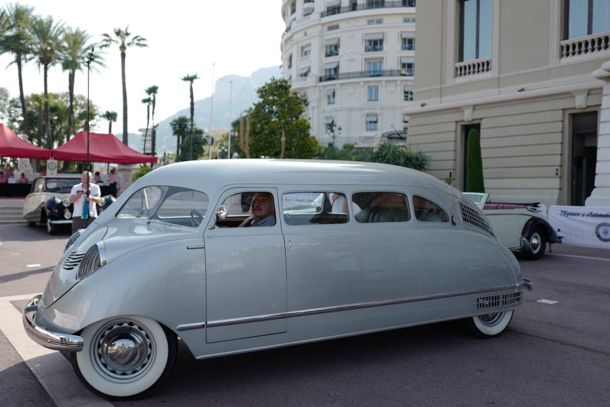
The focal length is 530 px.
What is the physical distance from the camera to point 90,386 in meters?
3.85

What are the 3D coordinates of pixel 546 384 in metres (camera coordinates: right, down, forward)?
(1.98, 1.49, 4.33)

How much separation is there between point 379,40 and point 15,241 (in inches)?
2406

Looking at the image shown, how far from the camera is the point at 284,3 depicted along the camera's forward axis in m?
77.9

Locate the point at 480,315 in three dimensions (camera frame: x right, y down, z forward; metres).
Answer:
(1.82, 1.16, 5.48)

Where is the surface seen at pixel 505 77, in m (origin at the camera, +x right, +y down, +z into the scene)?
(7.47, -4.69, 19.67)

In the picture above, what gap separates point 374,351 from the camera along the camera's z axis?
517 cm

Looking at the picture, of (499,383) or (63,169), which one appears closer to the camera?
(499,383)

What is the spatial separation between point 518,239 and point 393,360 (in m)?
7.81

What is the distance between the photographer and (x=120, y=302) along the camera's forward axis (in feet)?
12.3

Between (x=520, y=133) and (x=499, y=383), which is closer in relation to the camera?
(x=499, y=383)

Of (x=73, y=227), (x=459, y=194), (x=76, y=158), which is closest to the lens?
(x=459, y=194)

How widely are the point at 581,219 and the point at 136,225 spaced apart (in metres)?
12.8

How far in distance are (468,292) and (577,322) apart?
2087mm

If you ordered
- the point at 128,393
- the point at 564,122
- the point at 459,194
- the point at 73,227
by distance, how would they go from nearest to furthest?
the point at 128,393
the point at 459,194
the point at 73,227
the point at 564,122

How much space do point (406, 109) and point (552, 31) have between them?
7.14 m

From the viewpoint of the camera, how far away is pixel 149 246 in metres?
3.94

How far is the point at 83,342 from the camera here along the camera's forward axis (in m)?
3.71

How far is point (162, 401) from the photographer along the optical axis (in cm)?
390

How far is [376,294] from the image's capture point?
4.74 metres

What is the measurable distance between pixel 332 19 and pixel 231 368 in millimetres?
69267

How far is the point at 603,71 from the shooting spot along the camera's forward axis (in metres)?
15.9

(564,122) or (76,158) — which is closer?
(564,122)
